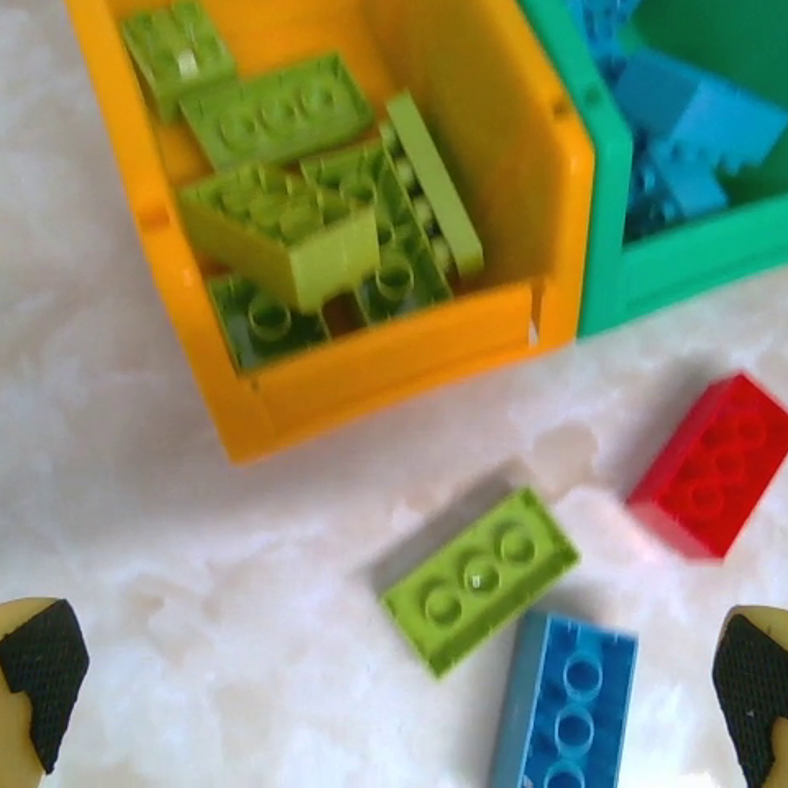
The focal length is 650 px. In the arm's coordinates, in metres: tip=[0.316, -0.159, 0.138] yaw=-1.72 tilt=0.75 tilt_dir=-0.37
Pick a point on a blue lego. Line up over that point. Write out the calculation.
Blue lego: at (560, 737)
Going straight down, the gripper lands at: (317, 602)
Error right in the picture ≈ 0.075 m
Error up in the picture ≈ -0.040 m
Picture right, in the arm's axes = (cos(yaw), sin(yaw)) = (cos(-1.72), sin(-1.72)) = (-0.149, -0.989)
Picture up, in the arm's axes = (-sin(yaw), cos(yaw)) = (0.989, -0.149)
Move = error right * picture right + error up * picture up = 0.075 * (-0.149, -0.989) + (-0.040) * (0.989, -0.149) = (-0.051, -0.068) m
Goal = tip + move = (0.316, -0.159) + (-0.051, -0.068) = (0.265, -0.227) m
Distance to move = sqrt((-0.051)^2 + (-0.068)^2) = 0.085 m
Lined up before moving (within 0.02 m)? 0.085 >= 0.02, so no
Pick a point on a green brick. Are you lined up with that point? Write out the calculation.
Green brick: at (491, 573)
Going straight down, the gripper lands at: (317, 602)
Error right in the picture ≈ 0.057 m
Error up in the picture ≈ 0.010 m
Picture right, in the arm's axes = (cos(yaw), sin(yaw)) = (cos(-1.72), sin(-1.72)) = (-0.149, -0.989)
Picture up, in the arm's axes = (-sin(yaw), cos(yaw)) = (0.989, -0.149)
Move = error right * picture right + error up * picture up = 0.057 * (-0.149, -0.989) + 0.010 * (0.989, -0.149) = (0.001, -0.058) m
Goal = tip + move = (0.316, -0.159) + (0.001, -0.058) = (0.317, -0.217) m
Distance to move = sqrt(0.001^2 + (-0.058)^2) = 0.058 m
Lined up (within 0.02 m)? 0.058 >= 0.02, so no
